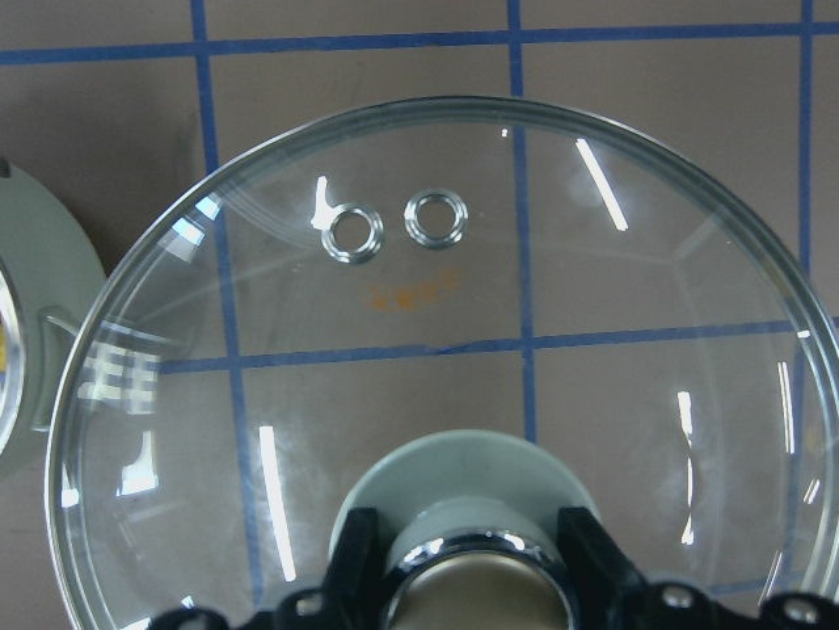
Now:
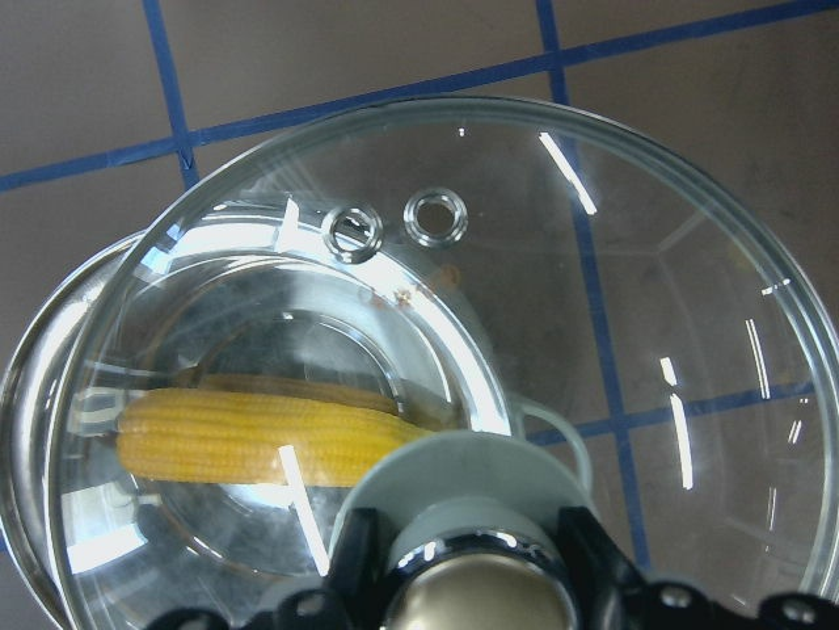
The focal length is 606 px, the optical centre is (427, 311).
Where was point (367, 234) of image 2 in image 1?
out of view
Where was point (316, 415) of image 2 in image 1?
out of view
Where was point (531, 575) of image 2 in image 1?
moved
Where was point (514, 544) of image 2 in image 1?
moved
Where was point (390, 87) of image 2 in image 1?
[57, 47]
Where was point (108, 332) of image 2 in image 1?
out of view
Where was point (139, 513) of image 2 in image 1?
out of view
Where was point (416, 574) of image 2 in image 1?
moved
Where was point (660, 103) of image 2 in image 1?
[289, 99]
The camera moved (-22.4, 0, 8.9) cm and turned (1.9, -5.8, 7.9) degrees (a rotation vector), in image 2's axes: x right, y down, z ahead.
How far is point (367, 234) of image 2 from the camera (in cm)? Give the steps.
Same point in image 1: out of view, so can't triangulate
Depth by eye ≈ 20.3 cm
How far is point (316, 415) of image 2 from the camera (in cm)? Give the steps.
Same point in image 1: out of view, so can't triangulate
Depth by eye ≈ 26.7 cm
